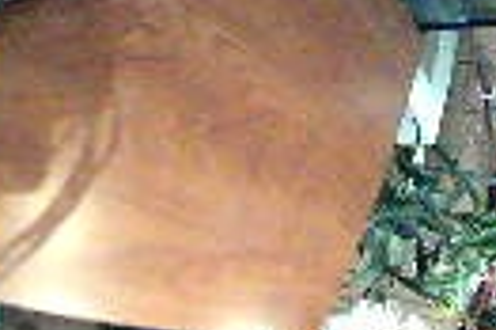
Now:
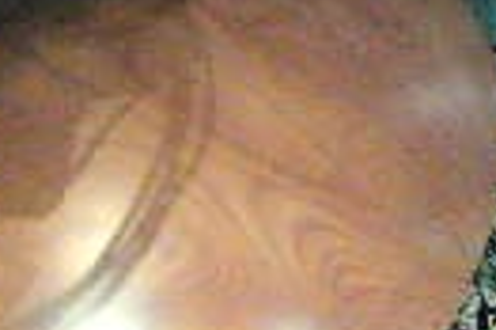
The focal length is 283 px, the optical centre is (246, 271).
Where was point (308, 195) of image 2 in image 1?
[220, 21]
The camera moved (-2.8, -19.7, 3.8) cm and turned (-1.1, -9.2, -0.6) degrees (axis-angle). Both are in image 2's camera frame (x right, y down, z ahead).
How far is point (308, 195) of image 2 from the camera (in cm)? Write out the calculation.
Same point in image 1: (220, 21)
Lens distortion: too large to triangulate
Estimated depth: about 17.6 cm
